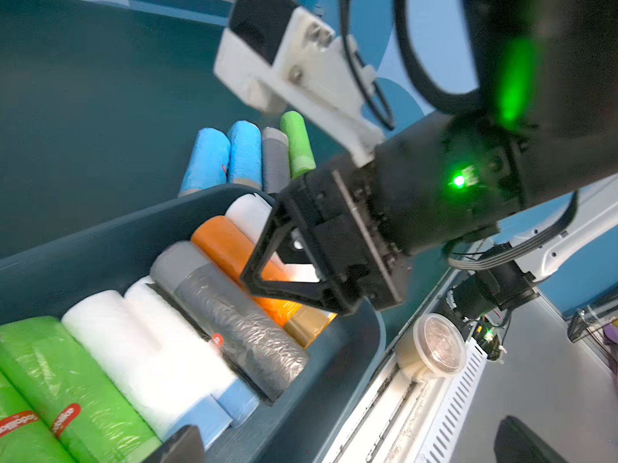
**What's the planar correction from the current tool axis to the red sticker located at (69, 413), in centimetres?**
left 17.8 centimetres; down 8.0 centimetres

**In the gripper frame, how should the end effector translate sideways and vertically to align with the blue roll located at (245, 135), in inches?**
left 5.6 inches; up 1.9 inches

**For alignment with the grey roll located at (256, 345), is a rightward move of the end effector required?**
no

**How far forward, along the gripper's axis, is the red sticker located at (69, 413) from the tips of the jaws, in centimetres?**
around 6.3 centimetres

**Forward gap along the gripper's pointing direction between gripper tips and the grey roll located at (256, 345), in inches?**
around 4.5 inches

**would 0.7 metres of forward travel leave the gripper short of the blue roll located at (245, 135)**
no

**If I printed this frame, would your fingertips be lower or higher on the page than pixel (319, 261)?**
lower

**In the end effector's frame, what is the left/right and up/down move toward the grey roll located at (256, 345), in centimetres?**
left 6.9 centimetres; down 7.2 centimetres

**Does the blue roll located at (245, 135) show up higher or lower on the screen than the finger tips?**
higher

